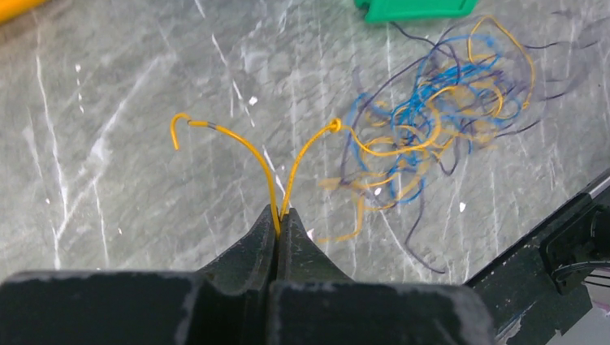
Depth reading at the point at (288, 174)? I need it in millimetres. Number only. 301
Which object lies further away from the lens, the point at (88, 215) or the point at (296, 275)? point at (88, 215)
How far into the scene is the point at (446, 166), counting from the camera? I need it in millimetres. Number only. 368
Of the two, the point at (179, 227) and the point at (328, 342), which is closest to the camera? point at (328, 342)
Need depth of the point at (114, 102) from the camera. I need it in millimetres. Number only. 252
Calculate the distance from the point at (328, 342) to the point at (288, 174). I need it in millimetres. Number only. 271
